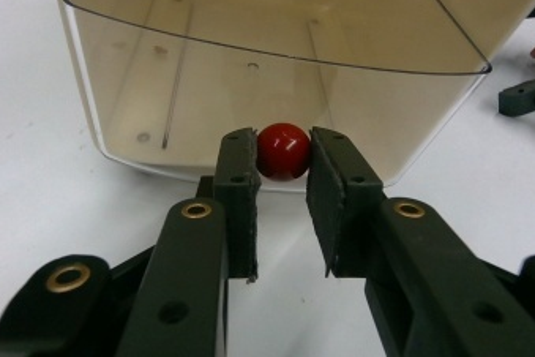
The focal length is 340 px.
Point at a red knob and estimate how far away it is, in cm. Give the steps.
Location: (283, 150)
Opposite edges: (284, 124), (284, 180)
Span in the image = 180 - 124 = 56 px
True span ~ 1.8 cm
Depth = focal length * true span / span in the image = 340 * 1.8 / 56 = 10.9 cm
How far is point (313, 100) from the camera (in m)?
0.111
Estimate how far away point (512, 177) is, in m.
0.201
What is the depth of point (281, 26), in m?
0.256
